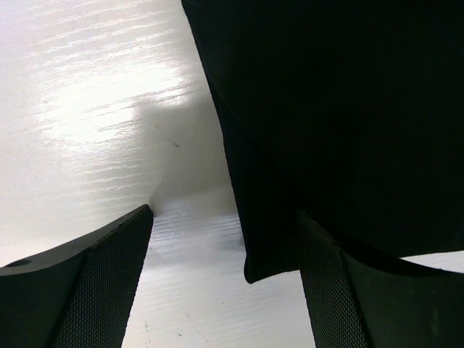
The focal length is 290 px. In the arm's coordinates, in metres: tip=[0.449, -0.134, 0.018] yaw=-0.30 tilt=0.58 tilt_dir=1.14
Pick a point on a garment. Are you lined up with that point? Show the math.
Garment: at (337, 94)
Spot straight below the gripper: (220, 204)
Offset right in the picture ≈ 0.055 m
Offset up in the picture ≈ 0.058 m
Picture right, in the arm's axes = (cos(yaw), sin(yaw)) = (cos(-0.30), sin(-0.30)) = (0.955, -0.296)
Picture up, in the arm's axes = (-sin(yaw), cos(yaw)) = (0.296, 0.955)
Move = offset right · picture right + offset up · picture up = 0.055 · (0.955, -0.296) + 0.058 · (0.296, 0.955) = (0.070, 0.039) m
New position = tip + move = (0.449, -0.134) + (0.070, 0.039) = (0.519, -0.095) m
Distance to move = √(0.070² + 0.039²) = 0.080 m
Lined up (within 0.02 m)? 0.080 ≥ 0.02, so no
